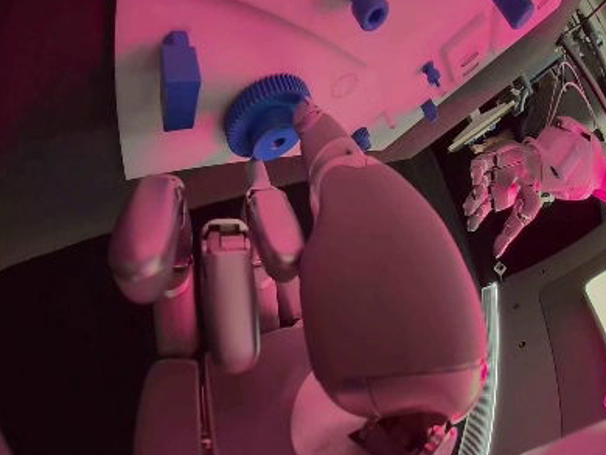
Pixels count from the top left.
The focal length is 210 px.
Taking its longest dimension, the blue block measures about 3.2 cm.
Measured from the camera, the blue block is 5.8 cm away.
